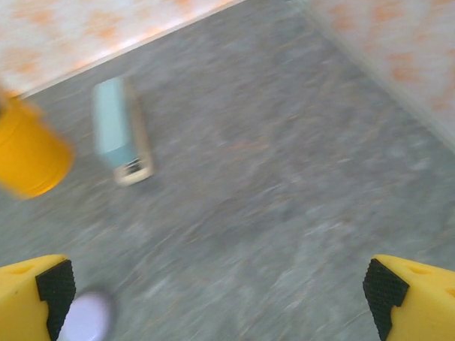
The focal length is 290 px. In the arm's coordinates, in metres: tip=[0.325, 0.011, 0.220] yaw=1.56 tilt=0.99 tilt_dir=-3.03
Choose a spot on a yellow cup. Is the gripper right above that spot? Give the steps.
Yellow cup: pixel (16, 157)
Where the gripper would land: (258, 308)
Error right in the image ~ -0.250 m
Error up in the image ~ 0.145 m
Image right, in the arm's axes = (cos(yaw), sin(yaw)) = (cos(1.56), sin(1.56)) = (0.011, 1.000)
Image up, in the arm's axes = (-sin(yaw), cos(yaw)) = (-1.000, 0.011)
Move = error right * image right + error up * image up = -0.250 * (0.011, 1.000) + 0.145 * (-1.000, 0.011) = (-0.148, -0.248) m
New position = tip + move = (0.325, 0.011) + (-0.148, -0.248) = (0.177, -0.237) m
Distance to move = sqrt((-0.148)**2 + (-0.248)**2) = 0.289 m
Lined up (within 0.02 m)? 0.289 >= 0.02, so no
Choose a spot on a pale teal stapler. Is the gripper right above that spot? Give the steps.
Pale teal stapler: pixel (121, 134)
Where the gripper would land: (258, 308)
Error right in the image ~ -0.134 m
Error up in the image ~ 0.168 m
Image right, in the arm's axes = (cos(yaw), sin(yaw)) = (cos(1.56), sin(1.56)) = (0.011, 1.000)
Image up, in the arm's axes = (-sin(yaw), cos(yaw)) = (-1.000, 0.011)
Move = error right * image right + error up * image up = -0.134 * (0.011, 1.000) + 0.168 * (-1.000, 0.011) = (-0.169, -0.132) m
New position = tip + move = (0.325, 0.011) + (-0.169, -0.132) = (0.156, -0.121) m
Distance to move = sqrt((-0.169)**2 + (-0.132)**2) = 0.214 m
Lined up (within 0.02 m)? 0.214 >= 0.02, so no
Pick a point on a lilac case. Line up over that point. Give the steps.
Lilac case: pixel (87, 317)
Where the gripper would land: (258, 308)
Error right in the image ~ -0.160 m
Error up in the image ~ -0.008 m
Image right, in the arm's axes = (cos(yaw), sin(yaw)) = (cos(1.56), sin(1.56)) = (0.011, 1.000)
Image up, in the arm's axes = (-sin(yaw), cos(yaw)) = (-1.000, 0.011)
Move = error right * image right + error up * image up = -0.160 * (0.011, 1.000) + (-0.008) * (-1.000, 0.011) = (0.006, -0.160) m
New position = tip + move = (0.325, 0.011) + (0.006, -0.160) = (0.331, -0.149) m
Distance to move = sqrt(0.006**2 + (-0.160)**2) = 0.160 m
Lined up before moving (within 0.02 m)? 0.160 >= 0.02, so no
